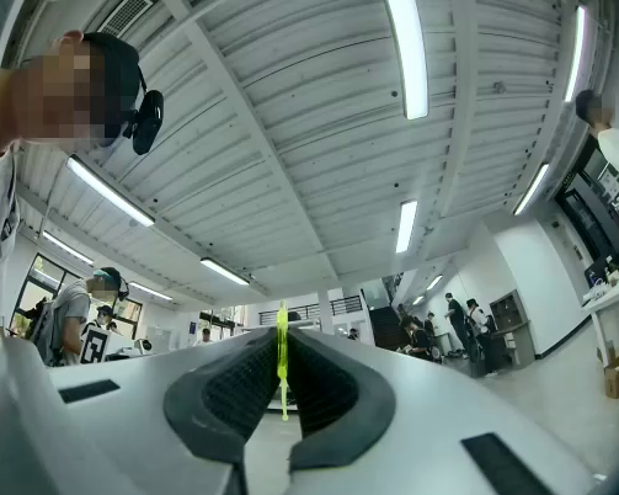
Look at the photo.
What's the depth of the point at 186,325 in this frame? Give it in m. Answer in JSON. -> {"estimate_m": 6.122}
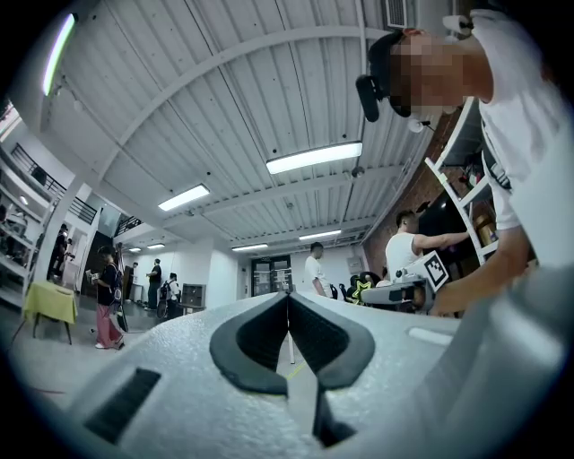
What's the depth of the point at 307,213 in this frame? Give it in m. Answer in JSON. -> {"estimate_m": 3.773}
